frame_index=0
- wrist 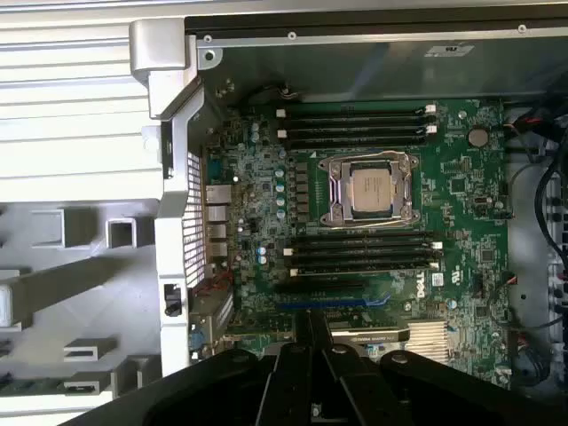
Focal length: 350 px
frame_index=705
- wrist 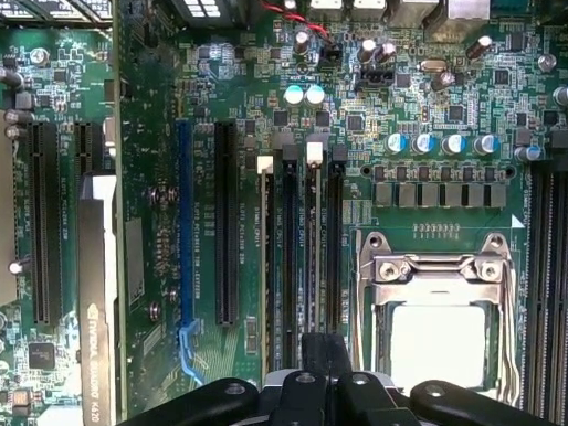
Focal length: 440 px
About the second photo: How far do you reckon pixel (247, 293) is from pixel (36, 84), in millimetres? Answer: Approx. 134mm.
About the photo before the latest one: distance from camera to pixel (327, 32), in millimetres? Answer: Approx. 206mm.
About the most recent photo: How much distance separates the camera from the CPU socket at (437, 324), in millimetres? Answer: Approx. 194mm.
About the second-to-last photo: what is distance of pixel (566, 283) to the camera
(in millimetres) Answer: Approx. 345mm.
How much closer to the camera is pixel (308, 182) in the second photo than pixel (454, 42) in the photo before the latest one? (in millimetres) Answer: 36mm.
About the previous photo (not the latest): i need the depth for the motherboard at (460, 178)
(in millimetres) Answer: Approx. 357mm.
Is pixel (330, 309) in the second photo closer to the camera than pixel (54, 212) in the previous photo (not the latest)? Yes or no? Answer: Yes.
